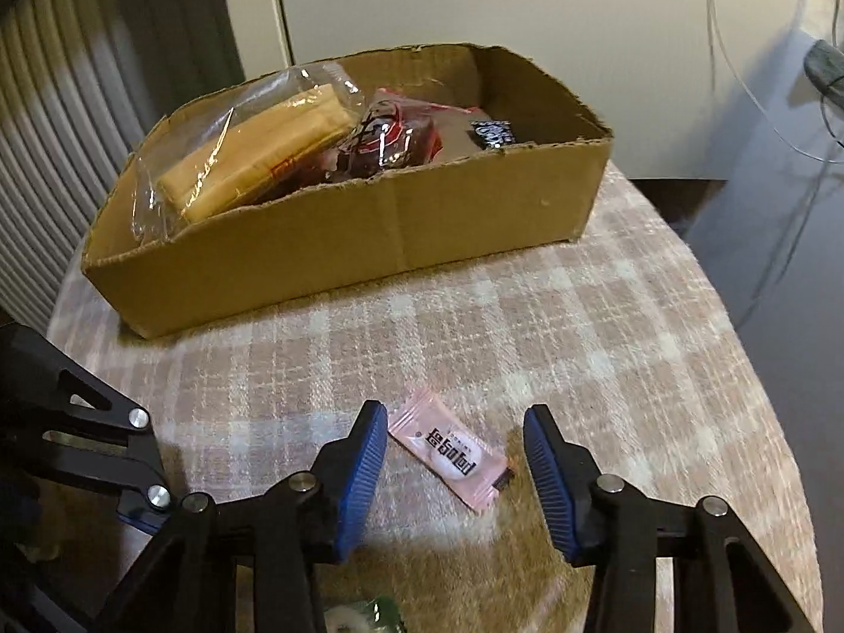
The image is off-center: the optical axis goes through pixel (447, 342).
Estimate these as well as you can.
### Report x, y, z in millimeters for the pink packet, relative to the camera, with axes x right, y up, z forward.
(0, -47, 125)

